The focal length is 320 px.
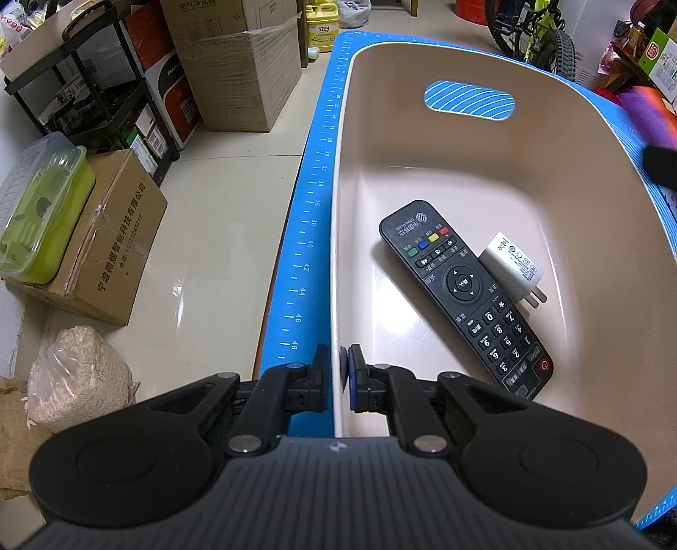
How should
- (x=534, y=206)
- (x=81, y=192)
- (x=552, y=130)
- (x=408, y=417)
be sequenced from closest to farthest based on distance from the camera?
(x=408, y=417) → (x=552, y=130) → (x=534, y=206) → (x=81, y=192)

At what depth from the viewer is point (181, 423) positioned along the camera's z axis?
6.1 cm

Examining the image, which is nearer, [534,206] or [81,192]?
[534,206]

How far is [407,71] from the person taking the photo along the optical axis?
19.6cm

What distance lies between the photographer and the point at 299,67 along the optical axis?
1028 mm

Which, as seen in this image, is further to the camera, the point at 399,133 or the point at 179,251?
the point at 179,251

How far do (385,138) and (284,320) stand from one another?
17.2 cm

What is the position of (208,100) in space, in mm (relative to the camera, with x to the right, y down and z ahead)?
(-418, -555, 824)

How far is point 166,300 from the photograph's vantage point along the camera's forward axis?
2.328ft

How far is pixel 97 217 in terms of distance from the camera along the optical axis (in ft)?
1.77

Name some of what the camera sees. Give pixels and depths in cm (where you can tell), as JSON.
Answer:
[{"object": "bicycle", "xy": [533, 30]}, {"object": "white plug adapter", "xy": [513, 266], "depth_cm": 19.6}, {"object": "beige bin", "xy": [337, 237]}, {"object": "black remote", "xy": [465, 291], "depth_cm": 20.3}, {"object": "green lidded container", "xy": [38, 211]}, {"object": "blue mat", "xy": [311, 203], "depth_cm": 25.3}]

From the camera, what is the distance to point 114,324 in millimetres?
665

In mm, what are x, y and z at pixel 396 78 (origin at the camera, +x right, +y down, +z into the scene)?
(42, -147, 201)

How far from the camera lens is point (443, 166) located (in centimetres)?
27.4

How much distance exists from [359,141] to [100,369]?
0.67 metres

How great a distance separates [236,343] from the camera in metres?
0.67

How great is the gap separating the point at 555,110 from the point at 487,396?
0.838ft

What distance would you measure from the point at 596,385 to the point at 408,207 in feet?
0.67
